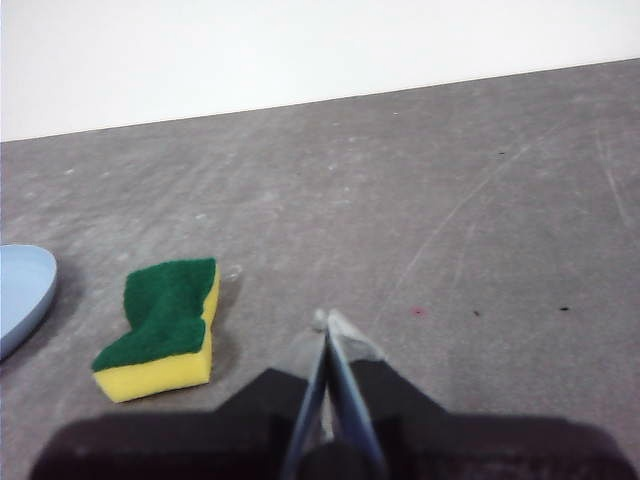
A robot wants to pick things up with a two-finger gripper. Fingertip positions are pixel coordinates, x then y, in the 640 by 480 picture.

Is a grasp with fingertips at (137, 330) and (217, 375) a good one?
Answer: No

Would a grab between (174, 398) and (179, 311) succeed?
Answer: No

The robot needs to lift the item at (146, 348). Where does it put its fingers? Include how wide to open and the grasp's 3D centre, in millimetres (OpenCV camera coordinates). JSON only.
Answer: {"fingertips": [[123, 323], [229, 308]], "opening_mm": 80, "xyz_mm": [-112, 57, 332]}

